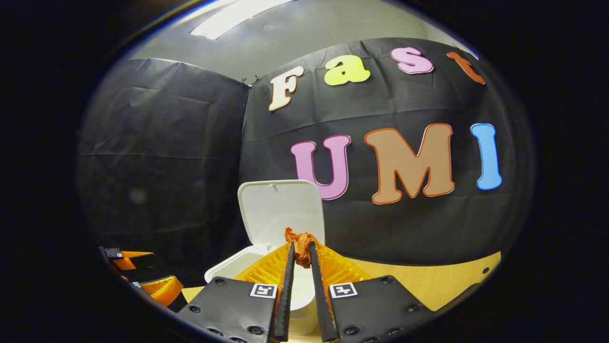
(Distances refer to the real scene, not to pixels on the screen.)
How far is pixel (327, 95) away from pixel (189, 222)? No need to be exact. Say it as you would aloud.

forty-nine inches

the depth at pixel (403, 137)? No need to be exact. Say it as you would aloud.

seventeen inches

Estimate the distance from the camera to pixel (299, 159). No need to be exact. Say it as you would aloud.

twenty-nine inches

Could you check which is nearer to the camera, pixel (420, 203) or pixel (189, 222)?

pixel (420, 203)

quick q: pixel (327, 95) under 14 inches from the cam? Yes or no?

no

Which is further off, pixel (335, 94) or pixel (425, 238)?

pixel (335, 94)

